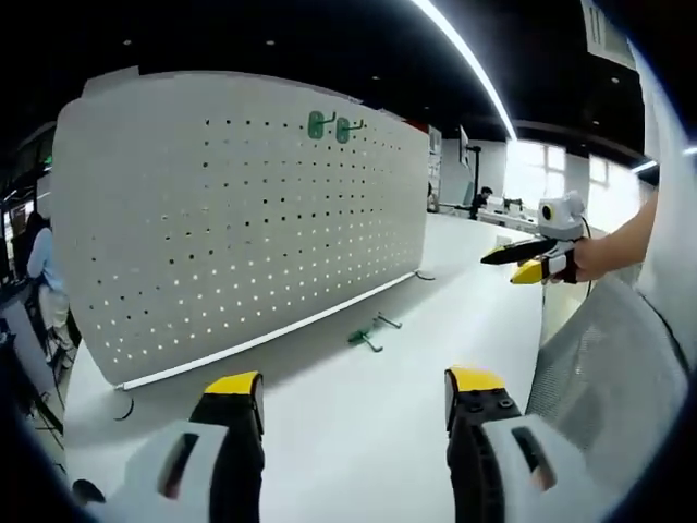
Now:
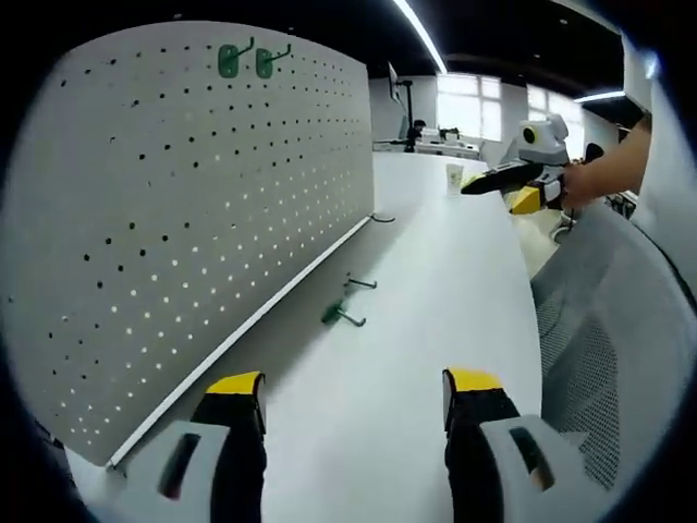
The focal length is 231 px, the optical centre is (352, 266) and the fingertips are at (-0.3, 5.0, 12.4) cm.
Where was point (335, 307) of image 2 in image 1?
[362, 333]
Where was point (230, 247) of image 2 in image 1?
[278, 270]
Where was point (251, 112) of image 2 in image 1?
[328, 169]
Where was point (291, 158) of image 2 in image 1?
[354, 210]
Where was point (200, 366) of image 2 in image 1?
[228, 350]
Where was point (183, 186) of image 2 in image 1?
[255, 214]
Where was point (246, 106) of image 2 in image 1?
[325, 164]
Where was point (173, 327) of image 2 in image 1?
[215, 313]
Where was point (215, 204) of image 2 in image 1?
[277, 233]
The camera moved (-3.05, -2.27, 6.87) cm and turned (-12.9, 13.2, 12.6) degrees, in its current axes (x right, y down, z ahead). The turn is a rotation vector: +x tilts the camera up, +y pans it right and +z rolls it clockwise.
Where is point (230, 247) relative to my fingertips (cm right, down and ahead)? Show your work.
Same point in image 1: (278, 270)
Lens distortion: too large to triangulate
Estimated depth ~ 22.6 cm
Right of the camera ~ -13.3 cm
Down from the camera ~ -2.0 cm
From the fingertips = (right, down, depth) - fingertips = (-13.3, -2.0, 22.6) - (-0.3, 5.0, 12.4) = (-13.0, -7.0, 10.2) cm
Would the fingertips close on that exact spot? no
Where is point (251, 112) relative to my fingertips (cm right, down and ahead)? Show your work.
Same point in image 1: (328, 169)
Lens distortion: too large to triangulate
Estimated depth ~ 19.4 cm
Right of the camera ~ -11.2 cm
Down from the camera ~ -16.9 cm
From the fingertips = (right, down, depth) - fingertips = (-11.2, -16.9, 19.4) - (-0.3, 5.0, 12.4) = (-10.9, -21.9, 7.0) cm
Would the fingertips close on that exact spot? no
